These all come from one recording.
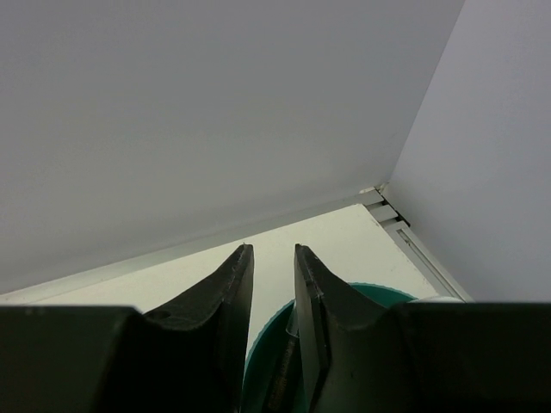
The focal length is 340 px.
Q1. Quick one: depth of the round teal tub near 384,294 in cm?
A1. 22.3

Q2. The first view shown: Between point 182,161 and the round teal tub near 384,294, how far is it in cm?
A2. 19.5

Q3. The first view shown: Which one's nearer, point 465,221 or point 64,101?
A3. point 64,101

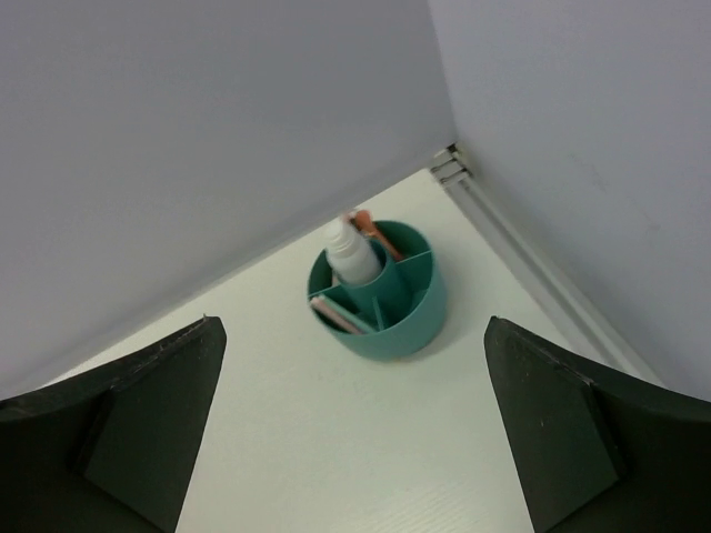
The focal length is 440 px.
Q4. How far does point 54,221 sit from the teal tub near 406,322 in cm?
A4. 47.5

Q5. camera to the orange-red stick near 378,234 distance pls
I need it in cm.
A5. 51.0

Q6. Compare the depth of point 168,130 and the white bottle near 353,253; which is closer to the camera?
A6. white bottle near 353,253

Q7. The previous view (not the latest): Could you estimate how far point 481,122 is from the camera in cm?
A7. 32.1

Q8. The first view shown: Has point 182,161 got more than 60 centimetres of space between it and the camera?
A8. no

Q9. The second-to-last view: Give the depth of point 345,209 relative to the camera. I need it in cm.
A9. 40.0

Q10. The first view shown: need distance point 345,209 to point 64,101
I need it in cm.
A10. 29.6

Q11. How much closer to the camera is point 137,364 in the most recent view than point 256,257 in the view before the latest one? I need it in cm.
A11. 24.3

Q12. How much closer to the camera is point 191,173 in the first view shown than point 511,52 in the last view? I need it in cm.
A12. 10.7

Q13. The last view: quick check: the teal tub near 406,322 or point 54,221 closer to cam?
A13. teal tub near 406,322

